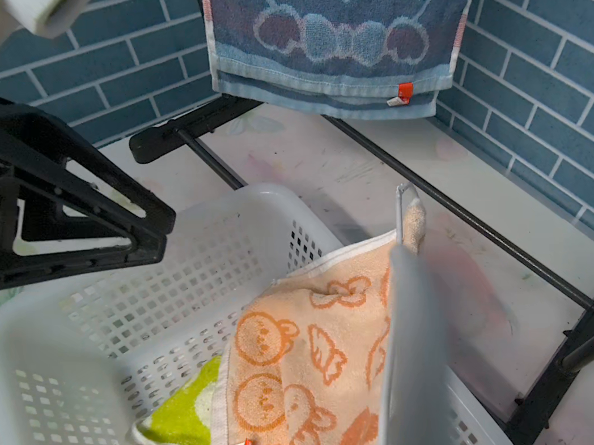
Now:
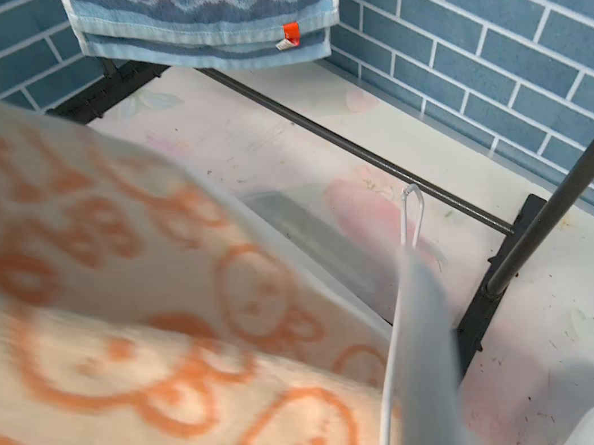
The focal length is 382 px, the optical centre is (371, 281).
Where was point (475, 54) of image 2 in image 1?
[576, 123]
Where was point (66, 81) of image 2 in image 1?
[186, 95]
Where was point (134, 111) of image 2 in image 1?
[241, 130]
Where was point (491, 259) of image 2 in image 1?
[567, 332]
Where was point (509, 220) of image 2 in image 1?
[592, 295]
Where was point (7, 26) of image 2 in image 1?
[151, 44]
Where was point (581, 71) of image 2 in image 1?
out of view
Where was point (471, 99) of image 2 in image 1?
[564, 165]
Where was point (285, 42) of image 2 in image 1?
[396, 99]
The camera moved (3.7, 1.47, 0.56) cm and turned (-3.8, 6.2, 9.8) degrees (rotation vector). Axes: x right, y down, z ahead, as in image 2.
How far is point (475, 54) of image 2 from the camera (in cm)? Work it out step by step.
In image 1: (576, 123)
Lens distortion: small, but non-square pixels can throw off triangulation
Depth ≈ 49.9 cm
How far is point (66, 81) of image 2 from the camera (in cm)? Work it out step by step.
In image 1: (186, 95)
Lens distortion: small, but non-square pixels can throw off triangulation
Depth ≈ 57.0 cm
